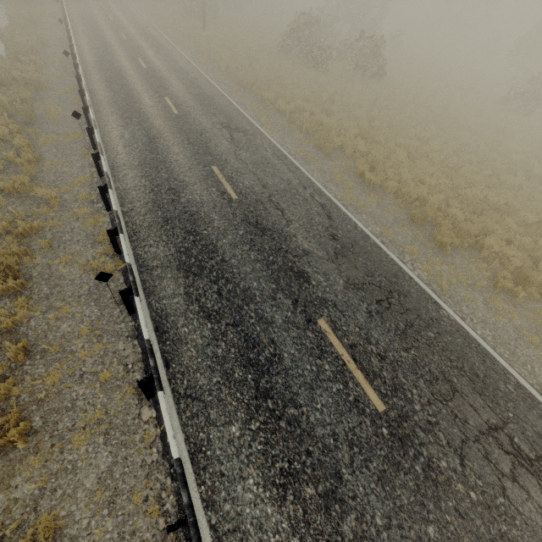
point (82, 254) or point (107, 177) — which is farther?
point (107, 177)

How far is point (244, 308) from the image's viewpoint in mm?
6465

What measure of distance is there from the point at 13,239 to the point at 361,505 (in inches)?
389

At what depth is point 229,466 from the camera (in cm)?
450

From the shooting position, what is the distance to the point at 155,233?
7805mm

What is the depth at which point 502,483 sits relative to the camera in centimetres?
479

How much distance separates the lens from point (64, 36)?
20.0 meters

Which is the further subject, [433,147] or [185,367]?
[433,147]

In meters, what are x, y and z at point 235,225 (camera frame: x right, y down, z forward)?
(-1.11, -1.40, 8.37)

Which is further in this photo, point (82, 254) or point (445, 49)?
point (445, 49)

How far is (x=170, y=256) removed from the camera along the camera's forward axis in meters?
7.30

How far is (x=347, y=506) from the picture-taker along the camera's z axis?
4.30 metres

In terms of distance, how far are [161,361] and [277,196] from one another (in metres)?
6.63

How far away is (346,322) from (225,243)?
155 inches

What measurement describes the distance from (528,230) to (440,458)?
10.5 metres

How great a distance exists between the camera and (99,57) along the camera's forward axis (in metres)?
17.6

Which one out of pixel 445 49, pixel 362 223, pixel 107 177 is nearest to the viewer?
pixel 107 177

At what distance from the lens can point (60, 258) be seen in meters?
7.04

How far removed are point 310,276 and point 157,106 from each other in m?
12.4

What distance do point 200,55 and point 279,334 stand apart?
25002mm

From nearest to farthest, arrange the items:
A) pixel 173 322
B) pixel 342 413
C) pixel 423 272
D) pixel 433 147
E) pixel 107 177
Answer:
1. pixel 342 413
2. pixel 173 322
3. pixel 107 177
4. pixel 423 272
5. pixel 433 147

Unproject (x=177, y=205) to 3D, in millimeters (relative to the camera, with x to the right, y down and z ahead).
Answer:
(-3005, -2108, 8703)

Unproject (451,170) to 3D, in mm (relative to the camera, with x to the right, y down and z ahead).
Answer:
(9414, -5225, 14109)
